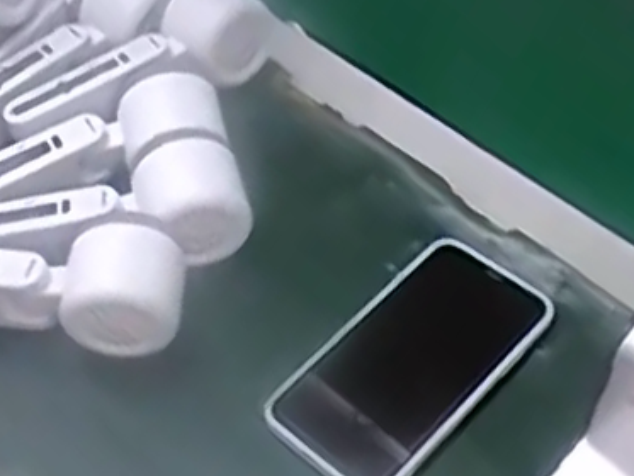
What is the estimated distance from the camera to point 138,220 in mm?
503

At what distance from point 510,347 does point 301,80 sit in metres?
0.218

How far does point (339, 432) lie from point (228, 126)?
0.640 feet

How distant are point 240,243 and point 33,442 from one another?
0.146m

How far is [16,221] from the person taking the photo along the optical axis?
51.1 centimetres

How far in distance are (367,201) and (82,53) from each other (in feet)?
0.608

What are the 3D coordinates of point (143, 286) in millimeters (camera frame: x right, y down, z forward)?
(-85, 24, 499)

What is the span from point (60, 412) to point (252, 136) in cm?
18.9

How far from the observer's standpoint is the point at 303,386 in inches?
19.26

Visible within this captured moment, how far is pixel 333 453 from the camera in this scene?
0.471m

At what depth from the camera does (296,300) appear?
1.692 ft

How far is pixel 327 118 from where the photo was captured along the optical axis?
60.2 centimetres

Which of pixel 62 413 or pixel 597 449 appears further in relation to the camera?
pixel 62 413

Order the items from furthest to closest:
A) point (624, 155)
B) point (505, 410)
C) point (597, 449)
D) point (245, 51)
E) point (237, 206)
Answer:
point (624, 155)
point (245, 51)
point (237, 206)
point (505, 410)
point (597, 449)

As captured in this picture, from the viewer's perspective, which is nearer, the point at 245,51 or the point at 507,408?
the point at 507,408

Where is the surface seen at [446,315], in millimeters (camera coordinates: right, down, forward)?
(64, 38, 511)

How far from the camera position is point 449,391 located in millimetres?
488

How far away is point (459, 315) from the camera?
0.511 m

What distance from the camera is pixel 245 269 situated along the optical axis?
1.730 feet

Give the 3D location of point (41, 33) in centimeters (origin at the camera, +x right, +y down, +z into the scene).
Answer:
(-16.2, -12.1, 59.8)

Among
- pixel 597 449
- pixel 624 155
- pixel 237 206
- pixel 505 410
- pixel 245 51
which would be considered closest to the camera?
pixel 597 449

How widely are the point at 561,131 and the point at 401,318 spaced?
876 mm

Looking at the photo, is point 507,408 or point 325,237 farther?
point 325,237
